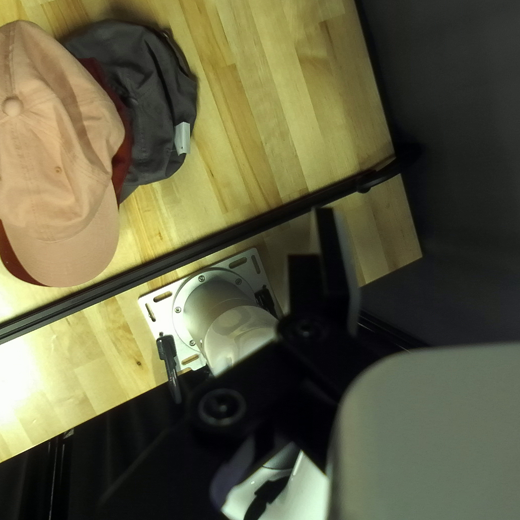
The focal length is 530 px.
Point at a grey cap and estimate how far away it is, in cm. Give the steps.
Position in the image: (135, 51)
Edges: (113, 20), (171, 175)
Size in the image = √((171 − 113)² + (175 − 20)²) = 165 px
True size ≈ 18.7 cm
Depth = focal length × true size / size in the image = 530 × 18.7 / 165 = 60.1 cm
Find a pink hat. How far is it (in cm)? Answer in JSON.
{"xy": [34, 119], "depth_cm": 52.2}
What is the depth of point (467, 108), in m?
0.653
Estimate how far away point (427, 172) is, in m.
0.774
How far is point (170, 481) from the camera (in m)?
0.084
